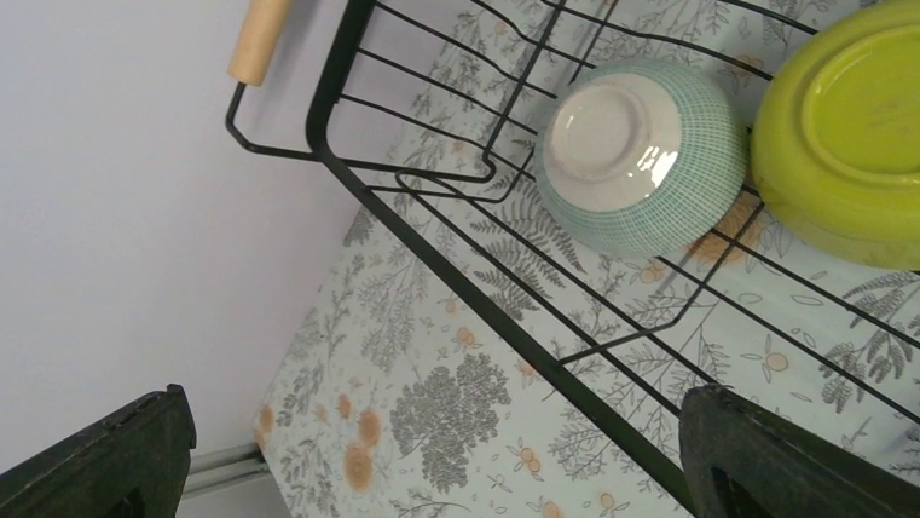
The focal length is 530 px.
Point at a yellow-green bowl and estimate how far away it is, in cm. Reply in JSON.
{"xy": [842, 136], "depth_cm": 19.9}
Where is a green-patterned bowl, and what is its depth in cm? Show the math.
Position in the image: (643, 139)
Edges: (561, 224), (719, 88)
Span in the image = sqrt((719 - 561)^2 + (224 - 88)^2) = 208 px
Real span ≈ 10.1 cm
Depth = focal length * real span / span in the image = 530 * 10.1 / 208 = 25.7 cm
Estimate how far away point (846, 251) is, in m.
0.223
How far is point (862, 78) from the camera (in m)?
0.196
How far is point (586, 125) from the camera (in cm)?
25.9
